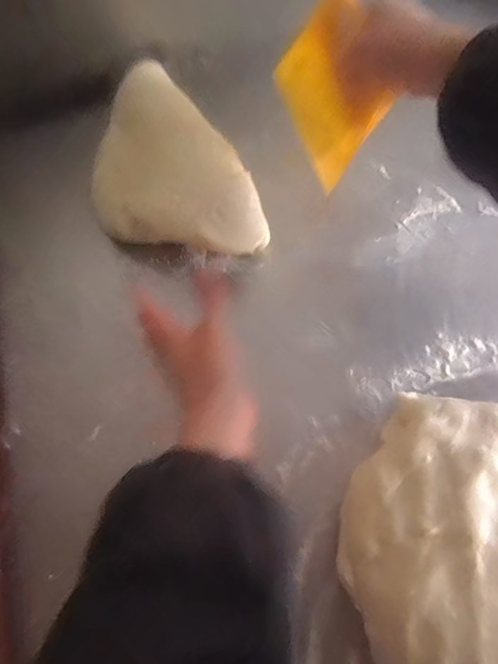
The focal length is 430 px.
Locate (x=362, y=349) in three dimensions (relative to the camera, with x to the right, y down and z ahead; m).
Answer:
(0.103, 0.016, 0.391)

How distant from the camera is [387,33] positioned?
32.3 cm

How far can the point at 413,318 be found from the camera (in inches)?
15.78

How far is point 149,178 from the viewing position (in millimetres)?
408

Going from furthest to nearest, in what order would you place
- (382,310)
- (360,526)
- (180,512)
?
(382,310) > (360,526) > (180,512)

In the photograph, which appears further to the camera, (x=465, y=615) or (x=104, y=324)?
(x=104, y=324)

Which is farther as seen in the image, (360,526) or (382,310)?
(382,310)

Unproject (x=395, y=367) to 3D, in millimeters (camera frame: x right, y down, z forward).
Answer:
(129, 31, 381)

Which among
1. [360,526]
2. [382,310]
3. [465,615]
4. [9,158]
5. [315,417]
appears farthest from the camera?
[9,158]

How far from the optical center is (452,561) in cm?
26.8

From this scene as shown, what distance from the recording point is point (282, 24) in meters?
0.558

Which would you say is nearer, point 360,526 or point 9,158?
point 360,526

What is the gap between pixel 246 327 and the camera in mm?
404

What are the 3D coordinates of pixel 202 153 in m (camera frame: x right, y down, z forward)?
(-0.044, -0.169, 0.409)

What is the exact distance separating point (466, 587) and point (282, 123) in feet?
1.550

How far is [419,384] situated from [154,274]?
0.879ft

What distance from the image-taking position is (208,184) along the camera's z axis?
1.286 feet

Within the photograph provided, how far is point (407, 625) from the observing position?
0.871ft

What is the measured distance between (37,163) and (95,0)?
19.6 centimetres

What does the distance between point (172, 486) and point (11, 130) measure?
0.502 m

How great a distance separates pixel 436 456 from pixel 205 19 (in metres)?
0.576

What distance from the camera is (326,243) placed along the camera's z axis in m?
0.437

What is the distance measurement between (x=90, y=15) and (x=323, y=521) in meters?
0.581
